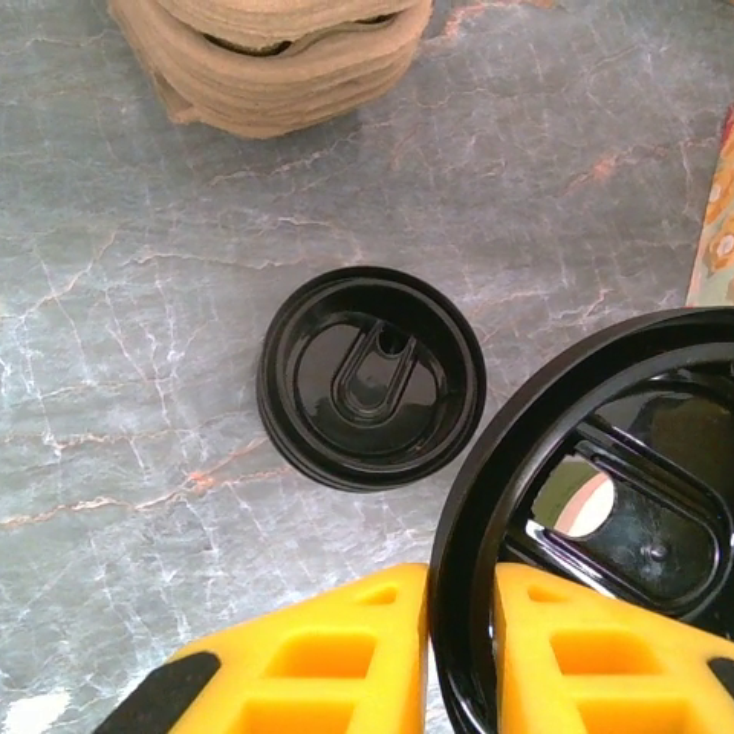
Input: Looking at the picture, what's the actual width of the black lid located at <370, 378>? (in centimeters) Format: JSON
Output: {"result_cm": 9.0}
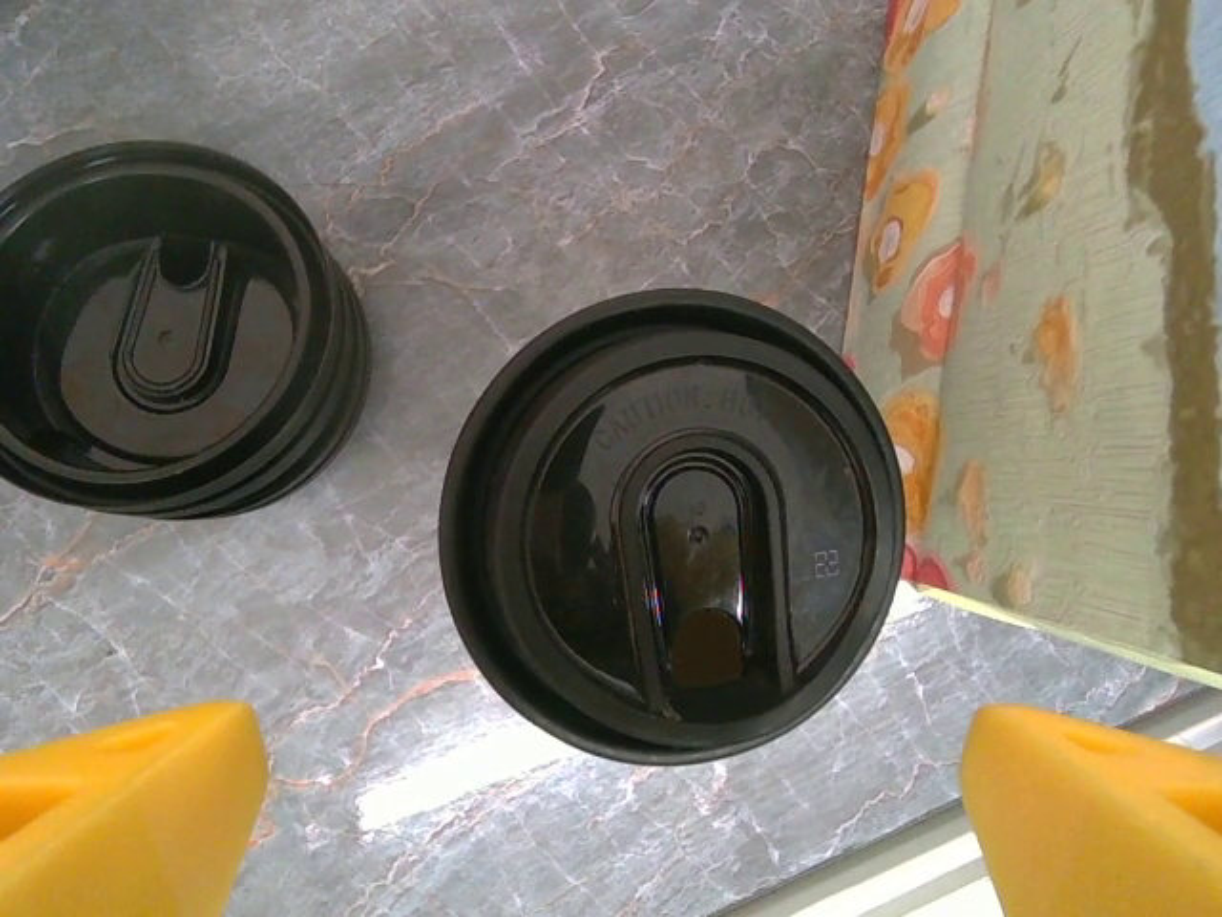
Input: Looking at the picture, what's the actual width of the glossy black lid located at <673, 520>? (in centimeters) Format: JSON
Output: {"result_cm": 8.3}
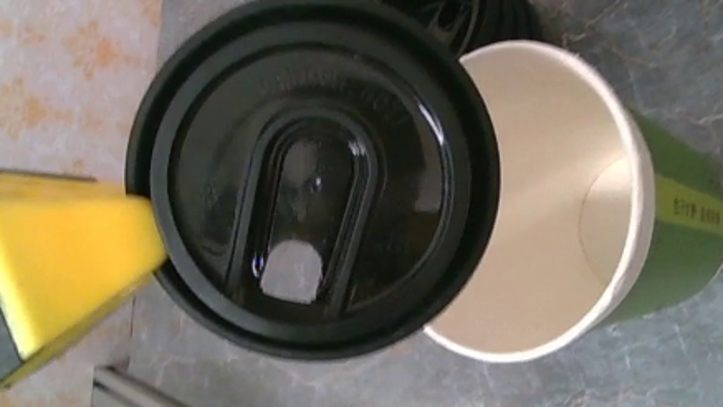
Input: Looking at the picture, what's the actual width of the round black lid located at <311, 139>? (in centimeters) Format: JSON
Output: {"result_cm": 7.9}
